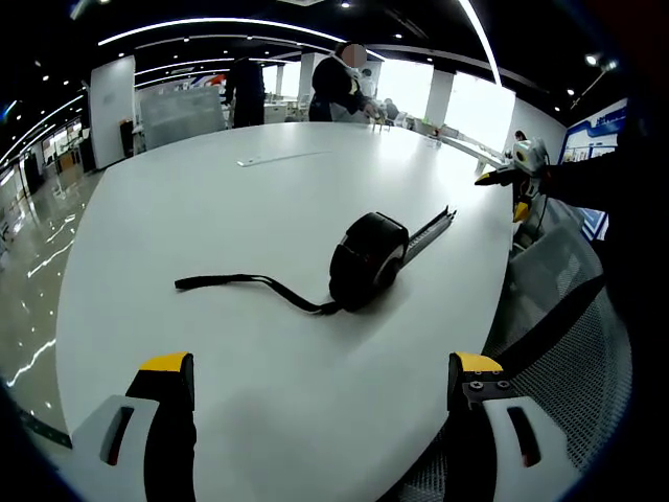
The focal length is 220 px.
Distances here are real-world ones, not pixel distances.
| point column 428, row 287 to point column 373, row 403 dist | 16.6 centimeters |
| 3D dist point column 409, row 97 to point column 253, row 347 | 640.3 centimeters |
| far object point column 373, row 403 vs point column 280, row 282 | point column 280, row 282 |
| point column 428, row 287 farther than point column 253, row 347 by | 8.8 centimeters |
| camera range to point column 376, row 414 | 14.6 centimeters |
